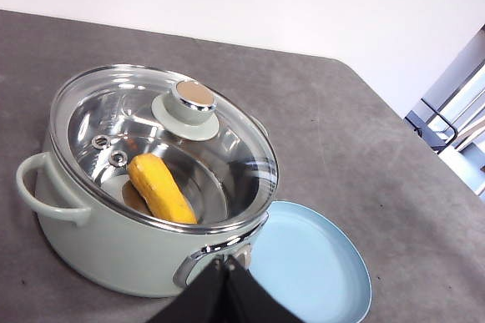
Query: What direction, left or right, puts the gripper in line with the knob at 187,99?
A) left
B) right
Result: A
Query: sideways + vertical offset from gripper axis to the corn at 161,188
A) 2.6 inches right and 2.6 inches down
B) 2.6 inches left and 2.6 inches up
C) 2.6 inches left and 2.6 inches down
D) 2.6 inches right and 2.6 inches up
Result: C
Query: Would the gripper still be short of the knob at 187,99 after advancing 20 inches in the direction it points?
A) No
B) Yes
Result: A
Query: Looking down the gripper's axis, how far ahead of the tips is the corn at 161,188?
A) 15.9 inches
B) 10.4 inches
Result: B
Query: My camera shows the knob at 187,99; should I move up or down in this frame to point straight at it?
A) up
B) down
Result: A
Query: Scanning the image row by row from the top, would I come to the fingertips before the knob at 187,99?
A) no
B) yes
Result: A
